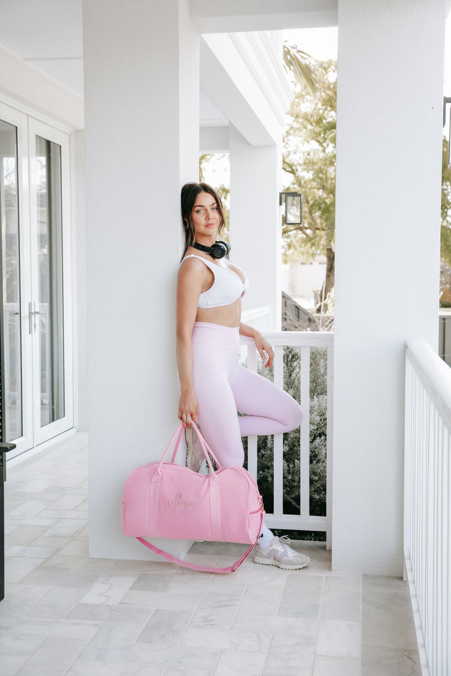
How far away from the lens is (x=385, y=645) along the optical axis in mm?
2295

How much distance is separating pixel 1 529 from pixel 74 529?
34.0 inches

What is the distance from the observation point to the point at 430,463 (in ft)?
6.33

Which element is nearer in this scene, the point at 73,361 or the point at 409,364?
the point at 409,364

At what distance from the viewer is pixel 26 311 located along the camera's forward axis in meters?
4.90

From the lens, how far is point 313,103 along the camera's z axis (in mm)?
14156

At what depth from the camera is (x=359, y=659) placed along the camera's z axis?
2205 millimetres

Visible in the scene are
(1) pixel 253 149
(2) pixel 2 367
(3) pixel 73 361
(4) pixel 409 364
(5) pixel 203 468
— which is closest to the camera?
(4) pixel 409 364

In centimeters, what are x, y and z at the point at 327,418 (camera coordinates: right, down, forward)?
(49, 39, 323)

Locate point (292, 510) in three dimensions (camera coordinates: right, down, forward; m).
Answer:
(0.35, 0.90, 3.47)

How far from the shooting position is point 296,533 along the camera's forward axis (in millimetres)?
3496

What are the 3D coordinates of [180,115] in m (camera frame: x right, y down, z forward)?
(-0.20, -0.96, 2.88)

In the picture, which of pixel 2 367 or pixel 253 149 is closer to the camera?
pixel 2 367

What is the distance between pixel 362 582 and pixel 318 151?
40.6ft

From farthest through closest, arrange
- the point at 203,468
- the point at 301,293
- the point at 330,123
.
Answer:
the point at 301,293 → the point at 330,123 → the point at 203,468

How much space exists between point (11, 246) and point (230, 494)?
2.85 m

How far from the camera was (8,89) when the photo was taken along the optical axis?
14.2ft

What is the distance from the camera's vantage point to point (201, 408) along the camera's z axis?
2896mm

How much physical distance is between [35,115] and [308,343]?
3.01m

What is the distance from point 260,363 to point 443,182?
10.2 meters

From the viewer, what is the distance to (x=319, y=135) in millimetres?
13977

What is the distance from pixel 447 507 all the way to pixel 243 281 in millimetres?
1777

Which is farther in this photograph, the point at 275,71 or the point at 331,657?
the point at 275,71
